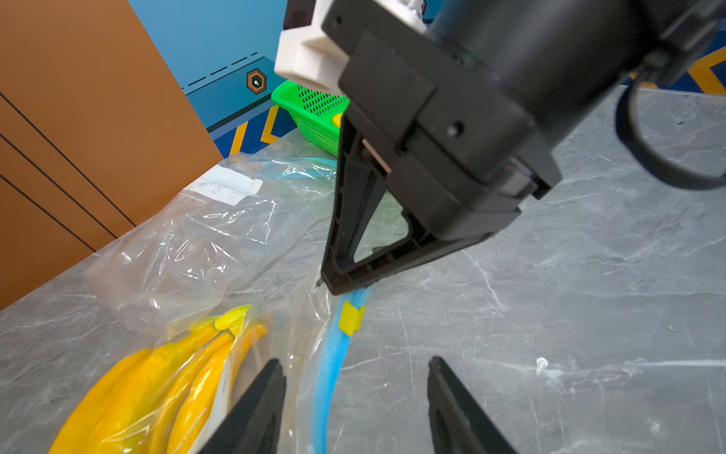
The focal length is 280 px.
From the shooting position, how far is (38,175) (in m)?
0.42

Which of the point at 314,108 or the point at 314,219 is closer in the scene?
the point at 314,219

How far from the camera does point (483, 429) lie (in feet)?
0.22

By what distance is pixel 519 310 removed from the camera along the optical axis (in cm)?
26.5

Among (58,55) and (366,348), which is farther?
(58,55)

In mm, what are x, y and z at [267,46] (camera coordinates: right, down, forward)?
(-193, -343, 550)

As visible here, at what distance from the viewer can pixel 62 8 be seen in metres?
0.36

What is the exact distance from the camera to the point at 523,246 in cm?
30.7

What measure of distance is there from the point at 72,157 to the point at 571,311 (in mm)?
691

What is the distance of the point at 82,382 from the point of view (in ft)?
1.04

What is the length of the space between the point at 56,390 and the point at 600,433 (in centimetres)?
52.2

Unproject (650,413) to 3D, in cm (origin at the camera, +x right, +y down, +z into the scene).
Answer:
(19.8, 11.9, 20.3)

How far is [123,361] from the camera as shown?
25.3 cm

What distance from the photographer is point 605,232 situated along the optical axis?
0.30 m

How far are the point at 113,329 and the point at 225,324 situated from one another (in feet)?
0.69

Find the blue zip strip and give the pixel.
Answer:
(330, 366)

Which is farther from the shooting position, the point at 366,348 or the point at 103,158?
the point at 103,158

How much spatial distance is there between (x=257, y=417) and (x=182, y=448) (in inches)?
7.39
